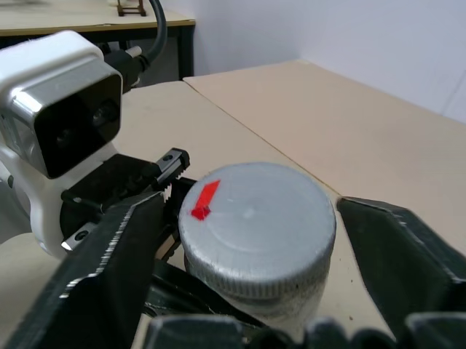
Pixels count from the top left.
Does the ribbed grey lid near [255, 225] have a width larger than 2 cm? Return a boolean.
true
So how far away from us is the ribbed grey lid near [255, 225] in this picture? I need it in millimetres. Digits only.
83
